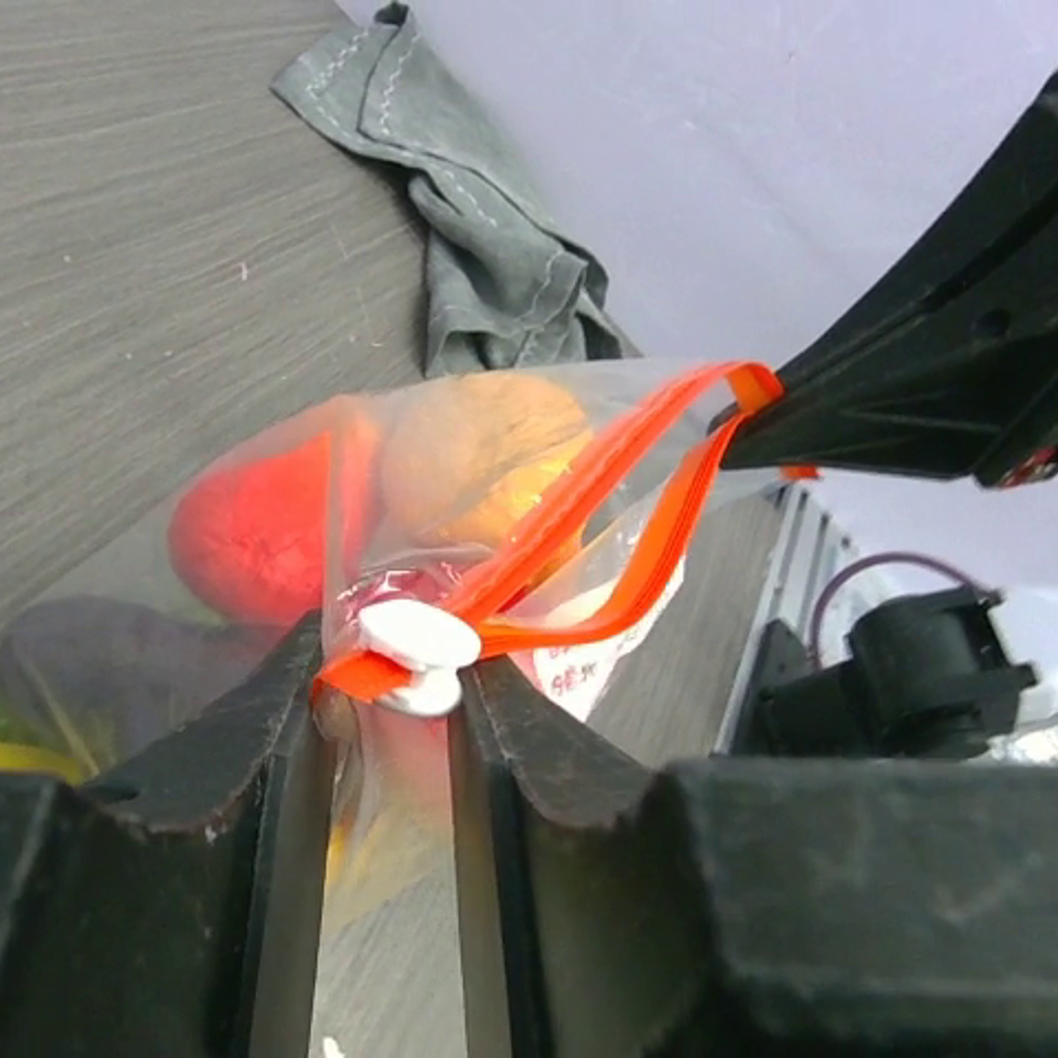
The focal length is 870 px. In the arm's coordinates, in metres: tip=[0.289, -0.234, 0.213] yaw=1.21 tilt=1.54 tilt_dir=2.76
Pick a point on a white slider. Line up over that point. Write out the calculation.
White slider: pixel (428, 640)
Going straight down, the gripper lands at: (56, 890)
Offset right in the image: about -0.005 m (measured in the arm's xy plane; from this camera angle, the point appears right of the landing spot)
Offset up in the image: about -0.013 m (measured in the arm's xy plane; from this camera angle, the point appears above the landing spot)
Image right, in the arm's axes = (cos(yaw), sin(yaw)) = (cos(1.21), sin(1.21)) = (0.353, 0.936)
Image up, in the arm's axes = (-sin(yaw), cos(yaw)) = (-0.936, 0.353)
Move = offset right * image right + offset up * image up = -0.005 * (0.353, 0.936) + (-0.013) * (-0.936, 0.353) = (0.010, -0.009) m
New position = tip + move = (0.289, -0.234) + (0.010, -0.009) = (0.299, -0.243) m
Distance to move = sqrt(0.010^2 + (-0.009)^2) = 0.013 m
Already lined up (within 0.02 m)? 0.013 < 0.02, so yes
